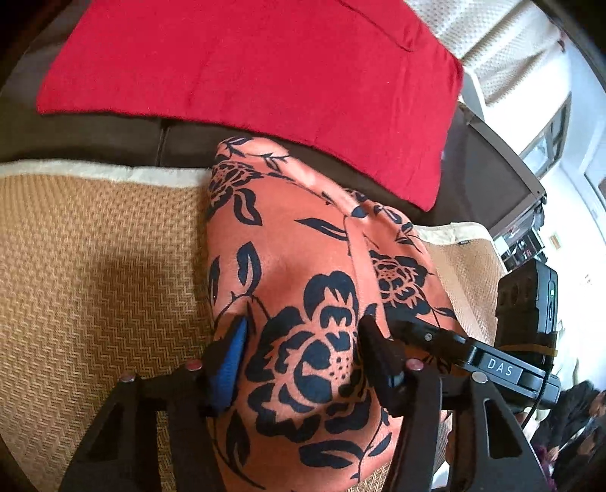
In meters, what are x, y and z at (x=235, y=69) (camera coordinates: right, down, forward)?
(-0.092, -0.263, 0.232)

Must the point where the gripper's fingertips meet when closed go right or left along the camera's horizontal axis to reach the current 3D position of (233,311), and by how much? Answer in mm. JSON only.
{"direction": "left", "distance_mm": 32}

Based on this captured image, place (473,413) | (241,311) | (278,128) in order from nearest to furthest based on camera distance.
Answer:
(473,413) < (241,311) < (278,128)

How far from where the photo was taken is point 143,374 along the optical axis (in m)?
0.106

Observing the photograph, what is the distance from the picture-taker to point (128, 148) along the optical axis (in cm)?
21.7

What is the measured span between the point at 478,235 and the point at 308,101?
566 mm

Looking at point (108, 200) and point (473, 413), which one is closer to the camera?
point (473, 413)

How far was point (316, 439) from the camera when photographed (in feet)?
0.220

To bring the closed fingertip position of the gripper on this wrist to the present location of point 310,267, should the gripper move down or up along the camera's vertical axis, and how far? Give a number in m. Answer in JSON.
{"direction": "up", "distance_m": 0.031}

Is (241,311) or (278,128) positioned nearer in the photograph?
(241,311)

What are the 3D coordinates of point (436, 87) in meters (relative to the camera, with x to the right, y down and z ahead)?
(0.344, -0.439, 0.398)

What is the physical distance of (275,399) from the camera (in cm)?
7.5

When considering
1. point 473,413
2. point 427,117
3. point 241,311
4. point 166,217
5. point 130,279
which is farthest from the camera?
point 427,117

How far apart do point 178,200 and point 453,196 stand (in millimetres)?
806

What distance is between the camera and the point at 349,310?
0.343 feet

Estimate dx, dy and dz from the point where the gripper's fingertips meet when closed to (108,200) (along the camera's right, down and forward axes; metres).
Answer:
(-0.177, -0.089, 0.022)

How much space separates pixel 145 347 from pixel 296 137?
1.110 ft

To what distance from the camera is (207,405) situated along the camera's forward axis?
2.41 inches

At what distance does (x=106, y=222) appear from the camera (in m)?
0.143

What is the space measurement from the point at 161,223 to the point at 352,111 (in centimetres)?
36.0

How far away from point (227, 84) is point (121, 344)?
1.056ft

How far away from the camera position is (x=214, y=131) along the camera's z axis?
269 millimetres

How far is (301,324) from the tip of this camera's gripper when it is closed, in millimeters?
38

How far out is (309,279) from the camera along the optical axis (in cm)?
10.5

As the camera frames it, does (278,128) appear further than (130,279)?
Yes

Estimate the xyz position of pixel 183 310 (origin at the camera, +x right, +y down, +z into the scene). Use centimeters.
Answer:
(-8.2, 3.6, 14.3)

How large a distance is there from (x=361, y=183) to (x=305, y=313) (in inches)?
15.92
